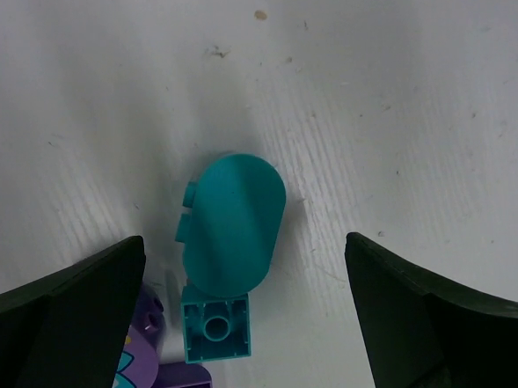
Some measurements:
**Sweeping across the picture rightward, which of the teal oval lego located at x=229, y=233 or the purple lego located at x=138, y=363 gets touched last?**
the teal oval lego

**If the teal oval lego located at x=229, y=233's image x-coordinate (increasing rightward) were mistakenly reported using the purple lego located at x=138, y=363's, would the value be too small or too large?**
too small

